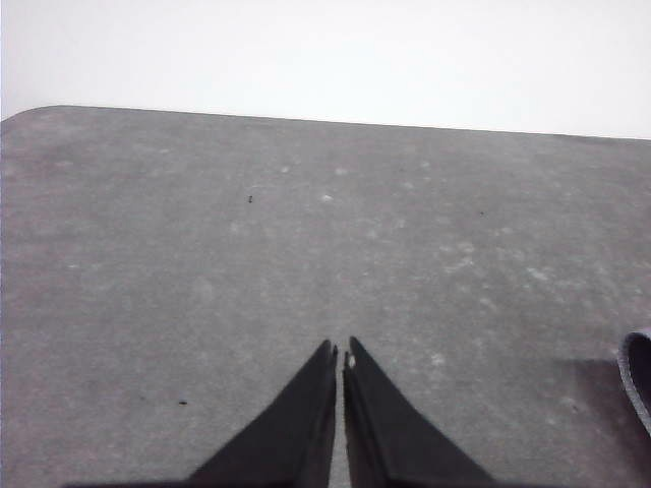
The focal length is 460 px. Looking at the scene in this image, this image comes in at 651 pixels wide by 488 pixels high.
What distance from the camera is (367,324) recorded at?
31.7cm

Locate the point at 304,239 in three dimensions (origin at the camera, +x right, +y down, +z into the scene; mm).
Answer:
(-30, -3, 408)

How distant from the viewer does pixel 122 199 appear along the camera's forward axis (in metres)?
0.445

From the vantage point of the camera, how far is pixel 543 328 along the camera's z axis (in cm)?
32.7

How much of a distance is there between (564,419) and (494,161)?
41.8cm

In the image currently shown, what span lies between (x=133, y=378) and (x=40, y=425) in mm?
48

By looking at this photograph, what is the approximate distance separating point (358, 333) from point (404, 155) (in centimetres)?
35.8

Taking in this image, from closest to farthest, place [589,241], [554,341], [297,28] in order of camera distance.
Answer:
[554,341], [589,241], [297,28]

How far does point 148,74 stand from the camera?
66.5 centimetres

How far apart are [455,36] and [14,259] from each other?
23.03 inches

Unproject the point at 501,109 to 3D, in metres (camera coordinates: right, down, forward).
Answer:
(0.247, -0.203, 0.702)

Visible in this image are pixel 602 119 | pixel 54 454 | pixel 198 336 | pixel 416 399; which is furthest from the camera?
pixel 602 119

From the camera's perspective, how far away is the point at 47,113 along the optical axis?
0.652 m

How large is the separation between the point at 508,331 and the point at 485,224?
16.0cm

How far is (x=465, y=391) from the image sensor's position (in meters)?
0.272

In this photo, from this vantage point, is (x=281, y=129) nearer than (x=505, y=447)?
No

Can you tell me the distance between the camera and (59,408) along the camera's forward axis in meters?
0.244

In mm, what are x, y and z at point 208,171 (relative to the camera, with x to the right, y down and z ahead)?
(-146, -81, 518)

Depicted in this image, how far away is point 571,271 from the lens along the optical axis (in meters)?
0.393

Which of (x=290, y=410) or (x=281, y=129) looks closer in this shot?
(x=290, y=410)

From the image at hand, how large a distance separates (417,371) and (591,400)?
0.102 m

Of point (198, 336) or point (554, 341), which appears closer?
point (198, 336)

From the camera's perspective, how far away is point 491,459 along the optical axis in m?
0.236
